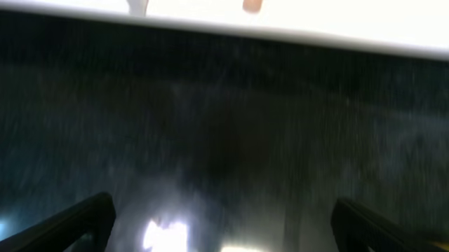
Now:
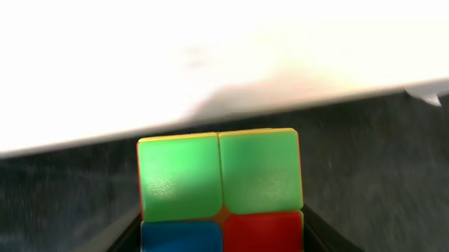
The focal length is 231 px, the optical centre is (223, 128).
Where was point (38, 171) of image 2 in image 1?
[277, 65]
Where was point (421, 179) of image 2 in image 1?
out of view
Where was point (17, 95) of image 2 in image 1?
out of view
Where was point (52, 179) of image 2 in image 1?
[287, 73]
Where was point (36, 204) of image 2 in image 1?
[273, 87]
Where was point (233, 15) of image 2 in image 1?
out of view
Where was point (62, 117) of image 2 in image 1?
[396, 13]
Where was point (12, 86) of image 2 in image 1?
out of view
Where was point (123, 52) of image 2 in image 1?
out of view
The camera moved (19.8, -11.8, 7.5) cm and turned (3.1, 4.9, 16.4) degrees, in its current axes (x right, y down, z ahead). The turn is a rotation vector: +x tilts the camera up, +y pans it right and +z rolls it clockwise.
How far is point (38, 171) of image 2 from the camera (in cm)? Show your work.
In image 1: (277, 65)
Lens distortion: small
With the camera's turn undone = (277, 65) rotated by (-3.1, -4.9, -16.4) degrees = (239, 69)
Disparity in x = 239 - 38 = 201 px
Pixels from centre = 239 - 223 = 16 px
Depth = (focal length · move right - pixels from centre · move ahead) / disparity = (231 · 19.8 - 16 · 7.5) / 201 = (4573.8 - 120) / 201 = 4453.8 / 201 = 22.2 cm
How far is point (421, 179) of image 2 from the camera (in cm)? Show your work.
In image 1: out of view, so can't triangulate
Estimated depth ≈ 23.8 cm
